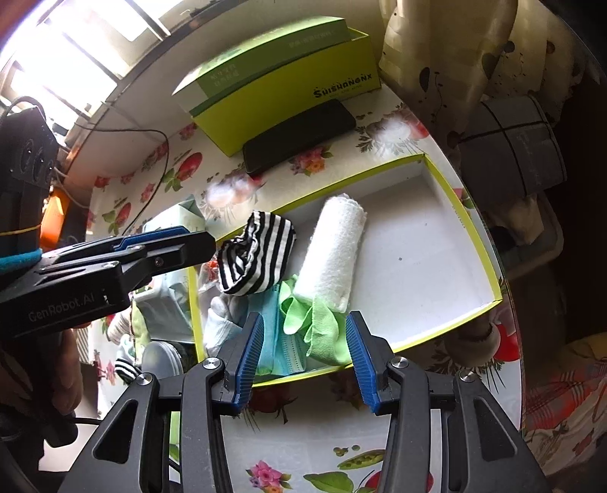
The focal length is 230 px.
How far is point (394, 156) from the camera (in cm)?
23.5
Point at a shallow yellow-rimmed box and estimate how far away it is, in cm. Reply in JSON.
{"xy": [424, 274], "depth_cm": 18.5}
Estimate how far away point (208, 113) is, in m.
0.256
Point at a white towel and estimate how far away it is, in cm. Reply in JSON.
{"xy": [327, 269], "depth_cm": 19.1}
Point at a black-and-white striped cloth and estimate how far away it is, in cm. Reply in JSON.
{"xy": [251, 261], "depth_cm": 18.7}
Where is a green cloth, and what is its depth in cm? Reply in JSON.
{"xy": [321, 325], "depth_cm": 15.8}
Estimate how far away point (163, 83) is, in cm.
30.7
